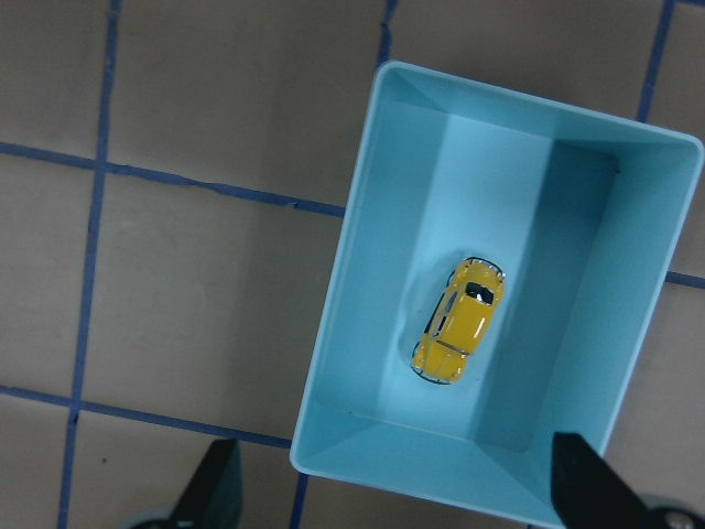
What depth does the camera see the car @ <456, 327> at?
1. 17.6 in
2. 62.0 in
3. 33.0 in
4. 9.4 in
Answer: 1
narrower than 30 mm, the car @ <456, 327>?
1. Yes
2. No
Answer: 2
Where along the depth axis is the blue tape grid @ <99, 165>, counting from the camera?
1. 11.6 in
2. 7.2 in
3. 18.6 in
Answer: 3
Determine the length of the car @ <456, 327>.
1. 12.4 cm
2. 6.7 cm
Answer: 1
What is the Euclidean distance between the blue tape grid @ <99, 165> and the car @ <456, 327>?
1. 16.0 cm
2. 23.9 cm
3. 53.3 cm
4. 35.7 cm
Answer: 4
